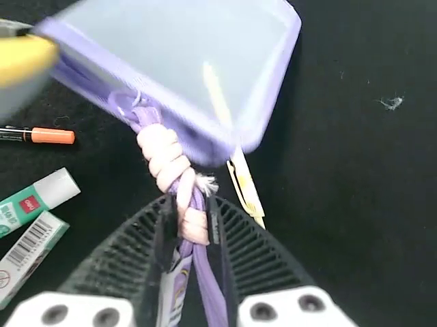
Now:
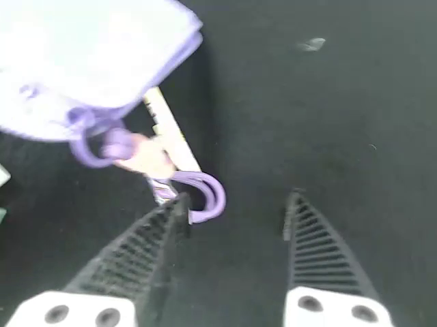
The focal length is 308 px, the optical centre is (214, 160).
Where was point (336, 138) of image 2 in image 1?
[409, 208]
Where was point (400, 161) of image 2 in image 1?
out of view
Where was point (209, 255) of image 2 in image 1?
hidden
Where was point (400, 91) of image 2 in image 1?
out of view
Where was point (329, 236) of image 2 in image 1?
on the gripper
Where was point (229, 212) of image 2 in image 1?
hidden
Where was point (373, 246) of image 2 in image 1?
out of view
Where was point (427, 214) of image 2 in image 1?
out of view
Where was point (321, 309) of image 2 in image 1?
on the gripper
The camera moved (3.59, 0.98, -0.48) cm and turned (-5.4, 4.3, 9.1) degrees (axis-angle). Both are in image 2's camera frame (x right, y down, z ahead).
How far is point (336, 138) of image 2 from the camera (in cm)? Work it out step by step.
In image 1: (409, 208)
Lens distortion: small
Without the rotation = (409, 208) rotated by (5.4, -4.3, -9.1) degrees = (380, 149)
Disparity in x = 380 - 336 = 44 px
Pixels from centre = 380 - 214 = 166 px
Depth = (focal length × move right - pixels from centre × move ahead) / disparity = (308 × 3.59 - 166 × (-0.48)) / 44 = (1105.72 - (-79.68)) / 44 = 1185.4 / 44 = 26.9 cm
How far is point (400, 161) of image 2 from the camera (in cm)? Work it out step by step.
In image 1: out of view, so can't triangulate
Depth ≈ 28.1 cm
